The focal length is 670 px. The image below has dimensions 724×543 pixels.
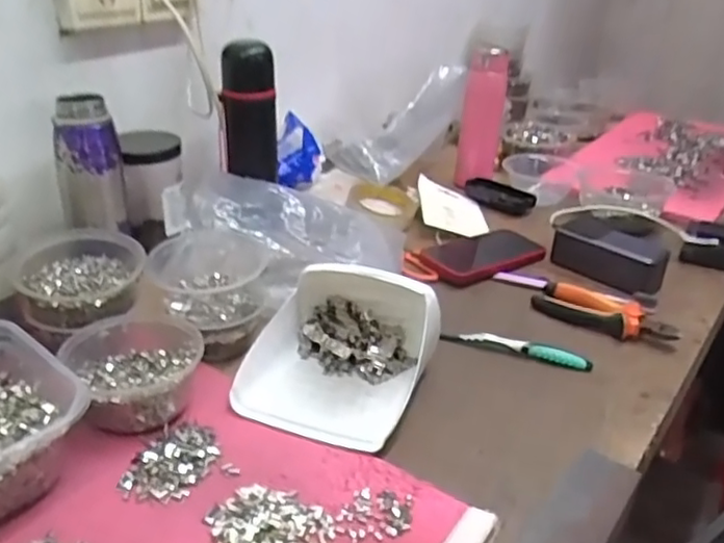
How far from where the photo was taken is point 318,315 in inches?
27.16

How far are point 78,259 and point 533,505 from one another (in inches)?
18.31

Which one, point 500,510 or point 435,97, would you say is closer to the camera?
point 500,510

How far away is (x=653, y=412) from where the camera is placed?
2.023 feet

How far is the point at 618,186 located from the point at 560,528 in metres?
0.677

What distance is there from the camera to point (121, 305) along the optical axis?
2.026 feet

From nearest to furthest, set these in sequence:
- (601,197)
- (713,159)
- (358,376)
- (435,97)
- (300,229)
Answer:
(358,376) < (300,229) < (601,197) < (435,97) < (713,159)

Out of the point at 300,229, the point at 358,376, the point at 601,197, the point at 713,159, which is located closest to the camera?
the point at 358,376

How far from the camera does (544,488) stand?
528mm

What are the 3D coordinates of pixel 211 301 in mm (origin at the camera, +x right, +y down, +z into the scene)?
(-146, 29, 646)

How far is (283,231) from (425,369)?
0.779 ft

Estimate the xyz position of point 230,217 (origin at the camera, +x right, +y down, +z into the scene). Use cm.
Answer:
(-14.5, -5.9, 73.4)

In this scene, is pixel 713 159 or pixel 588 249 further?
pixel 713 159

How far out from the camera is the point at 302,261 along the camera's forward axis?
29.72 inches

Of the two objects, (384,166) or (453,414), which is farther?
(384,166)

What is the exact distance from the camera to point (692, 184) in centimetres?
110.1

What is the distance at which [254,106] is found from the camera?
80.7cm

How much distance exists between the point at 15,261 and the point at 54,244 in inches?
1.65

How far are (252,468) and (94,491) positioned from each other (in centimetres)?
11.6

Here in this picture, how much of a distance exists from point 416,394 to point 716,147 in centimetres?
96.0

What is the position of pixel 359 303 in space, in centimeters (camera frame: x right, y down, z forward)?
(-0.3, 3.2, 68.0)

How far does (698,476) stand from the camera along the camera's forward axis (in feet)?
5.039

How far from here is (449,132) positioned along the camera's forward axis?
4.100 ft
